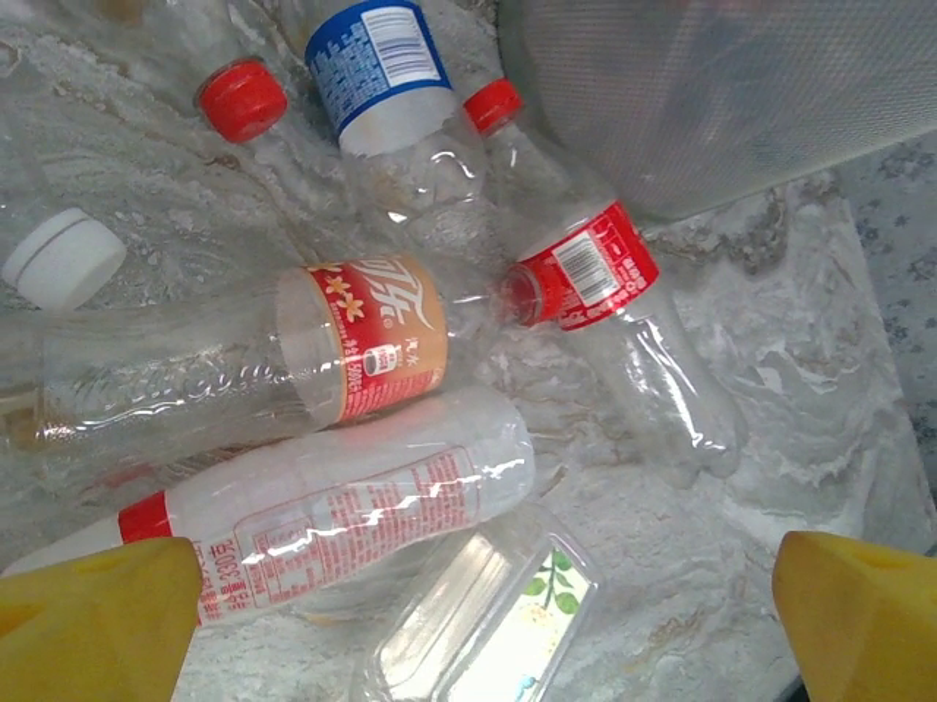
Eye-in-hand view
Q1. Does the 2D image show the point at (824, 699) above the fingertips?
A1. No.

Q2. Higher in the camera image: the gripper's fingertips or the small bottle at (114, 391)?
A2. The small bottle at (114, 391) is higher in the camera image.

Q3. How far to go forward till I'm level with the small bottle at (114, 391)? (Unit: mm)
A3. That'd be 76 mm.

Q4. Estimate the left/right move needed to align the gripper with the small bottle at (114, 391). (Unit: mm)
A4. Maybe 108 mm left.

